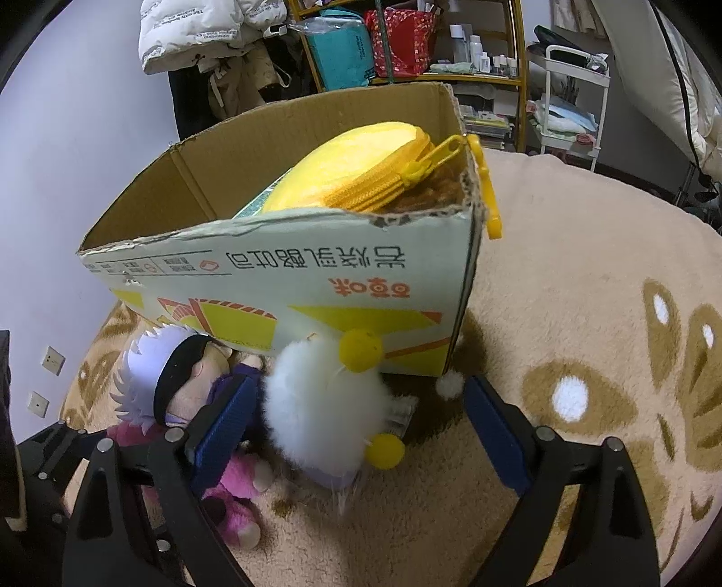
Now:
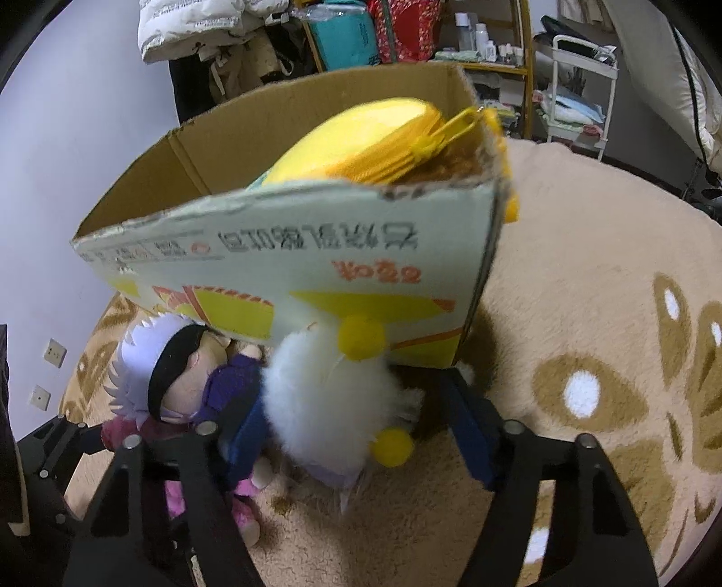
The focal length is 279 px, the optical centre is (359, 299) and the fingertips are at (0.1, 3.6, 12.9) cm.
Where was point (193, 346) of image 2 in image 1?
[197, 356]
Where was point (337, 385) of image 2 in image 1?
[336, 393]
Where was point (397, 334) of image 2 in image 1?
[391, 344]
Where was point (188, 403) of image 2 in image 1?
[192, 410]
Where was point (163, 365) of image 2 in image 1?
[168, 374]
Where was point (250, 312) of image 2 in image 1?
[252, 324]
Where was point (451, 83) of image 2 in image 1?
[442, 104]
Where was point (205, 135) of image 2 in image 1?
[206, 152]
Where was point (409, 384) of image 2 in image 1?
[403, 391]
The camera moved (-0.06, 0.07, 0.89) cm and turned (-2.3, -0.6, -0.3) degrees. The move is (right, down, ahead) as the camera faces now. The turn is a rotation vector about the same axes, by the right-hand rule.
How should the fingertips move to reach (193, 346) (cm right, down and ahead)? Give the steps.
In image 1: (197, 356)
Lens distortion: too large to triangulate
Estimated depth ≈ 13.2 cm
Right of the camera ≈ -9.1 cm
Down from the camera ≈ 2.6 cm
From the fingertips = (right, down, depth) − fingertips = (-9.1, 2.6, 13.2) − (0.1, 3.6, 12.9) = (-9.2, -1.0, 0.3) cm
Between the fingers? no
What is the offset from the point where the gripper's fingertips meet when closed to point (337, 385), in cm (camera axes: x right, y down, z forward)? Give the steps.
In image 1: (336, 393)
Lens distortion: small
With the camera's turn undone = (336, 393) rotated by (2.3, 0.6, 0.3) degrees = (339, 381)
Disparity in y = 381 − 385 = -4 px, too small to triangulate
Estimated depth ≈ 9.3 cm
Right of the camera ≈ -0.8 cm
Down from the camera ≈ 3.0 cm
From the fingertips = (right, down, depth) − fingertips = (-0.8, 3.0, 9.3) − (0.1, 3.6, 12.9) = (-0.9, -0.6, -3.6) cm
Between the fingers? maybe
